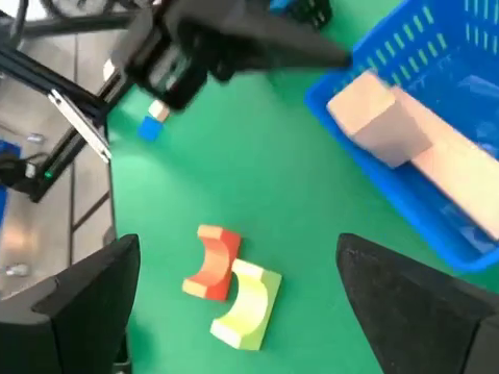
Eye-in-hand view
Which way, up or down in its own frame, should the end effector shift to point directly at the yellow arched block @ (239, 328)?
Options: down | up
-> down
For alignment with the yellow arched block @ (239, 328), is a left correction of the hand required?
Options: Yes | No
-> No
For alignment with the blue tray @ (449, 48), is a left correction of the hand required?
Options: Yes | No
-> No
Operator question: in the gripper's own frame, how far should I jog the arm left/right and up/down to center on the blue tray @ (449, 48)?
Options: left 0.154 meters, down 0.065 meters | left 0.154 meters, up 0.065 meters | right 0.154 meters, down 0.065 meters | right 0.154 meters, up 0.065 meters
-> right 0.154 meters, up 0.065 meters
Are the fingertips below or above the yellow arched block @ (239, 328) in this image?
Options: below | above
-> above
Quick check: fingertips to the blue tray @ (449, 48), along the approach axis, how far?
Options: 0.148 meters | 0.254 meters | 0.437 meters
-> 0.148 meters
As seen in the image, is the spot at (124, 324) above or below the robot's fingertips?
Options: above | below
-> below
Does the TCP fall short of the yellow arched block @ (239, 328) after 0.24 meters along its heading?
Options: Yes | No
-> No
